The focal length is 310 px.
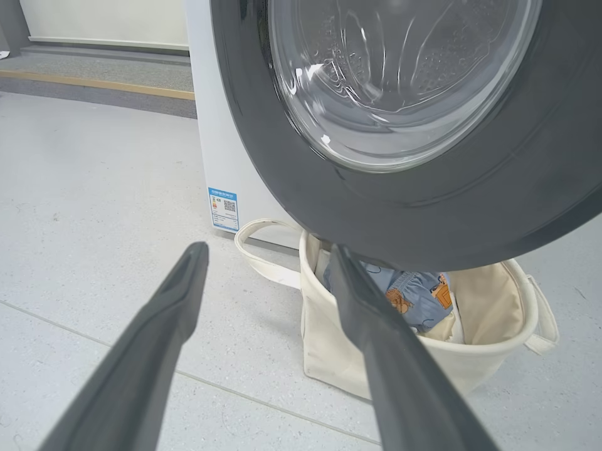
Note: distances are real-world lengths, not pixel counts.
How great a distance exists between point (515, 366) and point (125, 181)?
1071mm

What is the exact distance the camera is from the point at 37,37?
150.9 cm

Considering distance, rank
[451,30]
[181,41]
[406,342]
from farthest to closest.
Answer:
[181,41]
[451,30]
[406,342]

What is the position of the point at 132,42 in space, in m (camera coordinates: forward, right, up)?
(1.396, -0.810, 0.879)

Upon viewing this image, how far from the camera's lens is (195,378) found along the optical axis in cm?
50.9

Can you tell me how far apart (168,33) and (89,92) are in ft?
1.506

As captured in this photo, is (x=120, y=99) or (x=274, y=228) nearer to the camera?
(x=274, y=228)

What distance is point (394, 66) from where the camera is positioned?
43.7 cm

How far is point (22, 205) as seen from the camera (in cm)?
81.1

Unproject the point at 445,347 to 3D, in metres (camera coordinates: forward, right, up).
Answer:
(0.353, 0.159, -0.135)

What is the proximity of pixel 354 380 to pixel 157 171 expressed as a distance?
0.854 meters

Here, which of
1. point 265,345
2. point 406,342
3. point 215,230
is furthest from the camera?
point 215,230

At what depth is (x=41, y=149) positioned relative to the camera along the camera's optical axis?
1049mm

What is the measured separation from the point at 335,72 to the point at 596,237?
35.37 inches

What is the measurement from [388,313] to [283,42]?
472 mm

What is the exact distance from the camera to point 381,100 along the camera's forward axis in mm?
463

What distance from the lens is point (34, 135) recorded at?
1.123m

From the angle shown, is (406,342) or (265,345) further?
(265,345)

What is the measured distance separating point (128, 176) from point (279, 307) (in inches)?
26.86

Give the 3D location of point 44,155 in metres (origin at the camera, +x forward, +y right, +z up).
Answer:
(1.019, -0.910, 0.250)

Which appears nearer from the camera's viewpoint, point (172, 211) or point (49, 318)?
point (49, 318)

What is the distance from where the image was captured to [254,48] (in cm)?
42.7

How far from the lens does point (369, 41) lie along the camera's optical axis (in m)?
0.428
